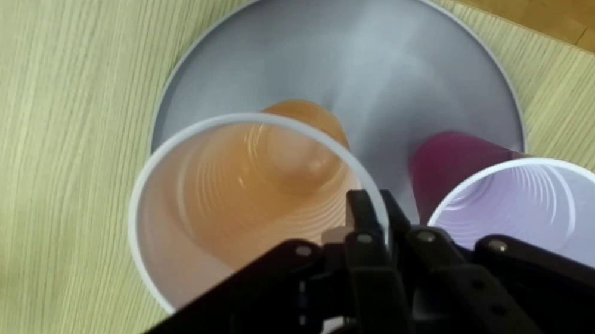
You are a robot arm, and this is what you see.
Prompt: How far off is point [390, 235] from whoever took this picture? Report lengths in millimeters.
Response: about 138 millimeters

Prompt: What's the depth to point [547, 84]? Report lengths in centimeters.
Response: about 30.0 centimeters

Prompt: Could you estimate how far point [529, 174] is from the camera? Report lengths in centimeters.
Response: about 25.8 centimeters

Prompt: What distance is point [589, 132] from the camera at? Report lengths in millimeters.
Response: about 308 millimeters

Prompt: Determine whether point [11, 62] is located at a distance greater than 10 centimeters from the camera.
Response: yes

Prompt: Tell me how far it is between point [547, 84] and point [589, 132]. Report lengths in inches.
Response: about 1.9 inches

